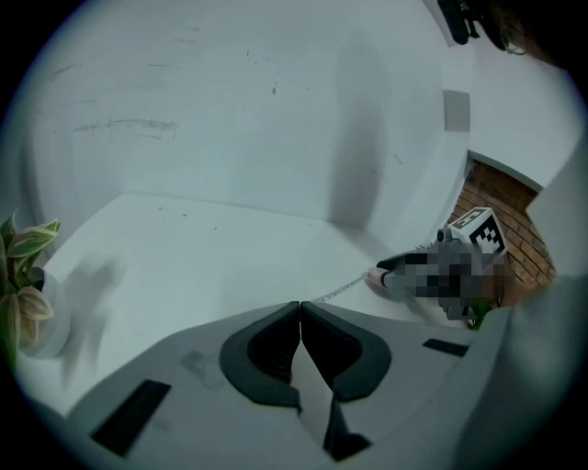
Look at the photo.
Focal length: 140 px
[request] In this picture, how far from the camera is pixel x=290, y=290? Roughly is fine.
[reply] 0.15 metres.
[request] Estimate the distance from the camera to pixel x=220, y=268. Roughly is fine.
[reply] 0.14 metres.
[request] Please compute the straight-line distance between pixel x=243, y=193 and pixel x=225, y=248. Roughly is fine.
[reply] 0.16 metres.
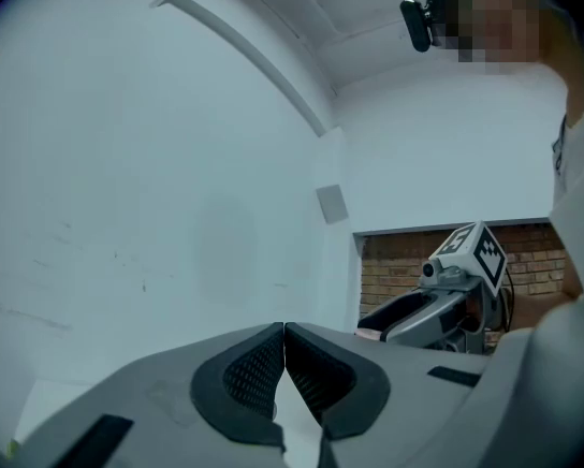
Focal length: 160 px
[request] In this picture, how far from the camera is pixel x=209, y=203? Roughly is fine.
[reply] 0.42 metres.
[request] Estimate the distance from the camera to pixel x=331, y=107. Roughly is fine.
[reply] 1.28 metres.
[request] Please compute the straight-line distance between pixel x=227, y=230 and pixel x=382, y=134. Roughly is fine.
[reply] 1.21 metres.
